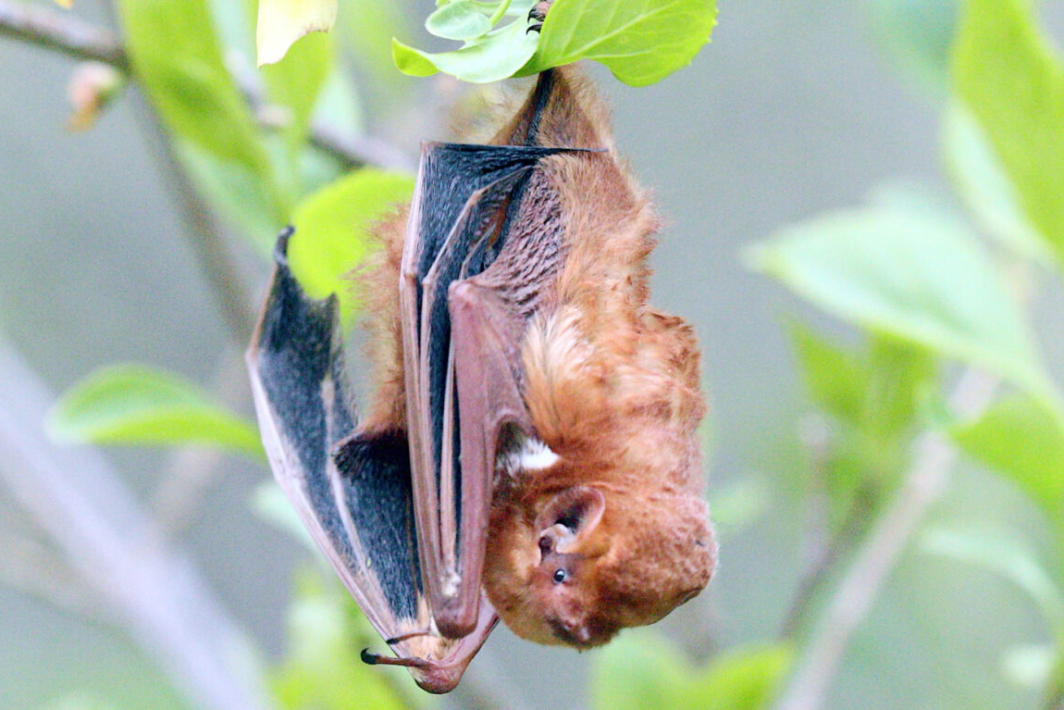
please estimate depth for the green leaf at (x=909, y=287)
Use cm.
27 cm
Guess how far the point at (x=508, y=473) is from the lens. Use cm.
22 cm
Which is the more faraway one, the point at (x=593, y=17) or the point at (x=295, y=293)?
the point at (x=295, y=293)
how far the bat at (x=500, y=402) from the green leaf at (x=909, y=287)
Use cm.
9 cm
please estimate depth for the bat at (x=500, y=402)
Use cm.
22 cm
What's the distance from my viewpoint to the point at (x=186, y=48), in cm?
24 cm
